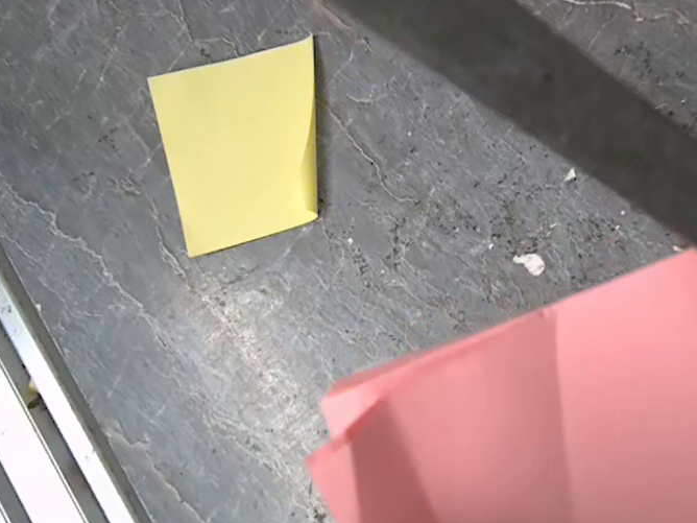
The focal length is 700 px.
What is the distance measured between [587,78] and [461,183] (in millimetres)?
228

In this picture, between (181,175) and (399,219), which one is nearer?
(399,219)

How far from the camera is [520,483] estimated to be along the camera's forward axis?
0.10 metres

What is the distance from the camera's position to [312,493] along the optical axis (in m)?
0.31

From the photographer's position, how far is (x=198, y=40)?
1.092 feet

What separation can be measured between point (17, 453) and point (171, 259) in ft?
0.34

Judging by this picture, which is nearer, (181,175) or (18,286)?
(181,175)

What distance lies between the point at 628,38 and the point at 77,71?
0.25 meters

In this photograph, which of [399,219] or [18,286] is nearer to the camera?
[399,219]

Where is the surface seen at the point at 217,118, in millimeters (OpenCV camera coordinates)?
(-54, -60, 320)

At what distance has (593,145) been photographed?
73 millimetres

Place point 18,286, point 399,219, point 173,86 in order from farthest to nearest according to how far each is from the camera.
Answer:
point 18,286
point 173,86
point 399,219

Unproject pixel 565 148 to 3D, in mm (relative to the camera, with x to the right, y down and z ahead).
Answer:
(24, -12, 73)

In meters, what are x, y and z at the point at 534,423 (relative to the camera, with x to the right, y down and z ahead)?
(0.026, 0.021, 0.096)

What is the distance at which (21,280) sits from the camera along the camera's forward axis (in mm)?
351

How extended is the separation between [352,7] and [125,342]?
0.954ft

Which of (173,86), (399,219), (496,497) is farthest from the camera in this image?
(173,86)

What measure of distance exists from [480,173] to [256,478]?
152mm

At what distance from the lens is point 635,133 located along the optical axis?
2.84 inches

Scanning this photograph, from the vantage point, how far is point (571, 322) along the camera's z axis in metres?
0.09

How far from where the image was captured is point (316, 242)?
31.3 cm

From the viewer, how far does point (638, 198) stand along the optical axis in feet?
0.25

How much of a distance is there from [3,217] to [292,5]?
160 mm
